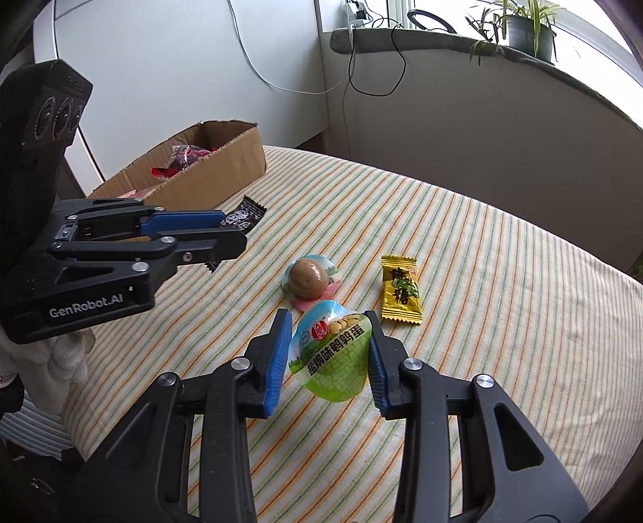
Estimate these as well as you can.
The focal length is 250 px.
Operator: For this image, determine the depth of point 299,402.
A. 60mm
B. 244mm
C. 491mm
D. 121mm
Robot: D.
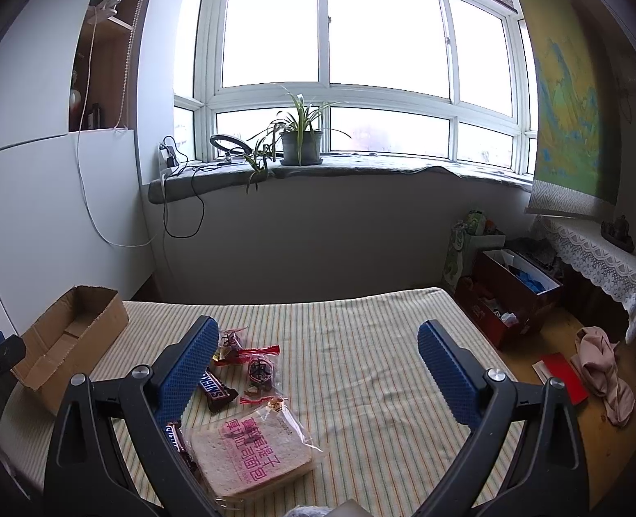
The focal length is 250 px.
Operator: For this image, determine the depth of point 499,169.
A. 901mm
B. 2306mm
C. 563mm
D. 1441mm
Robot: D.
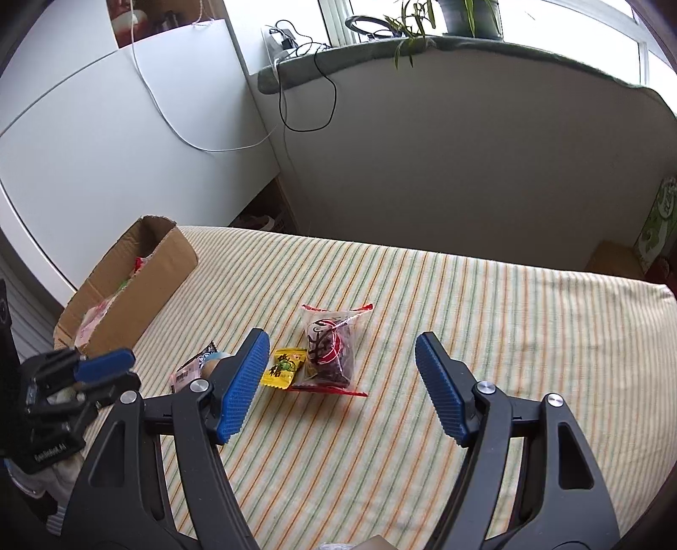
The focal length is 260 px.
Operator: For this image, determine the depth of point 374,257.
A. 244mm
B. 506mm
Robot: A.
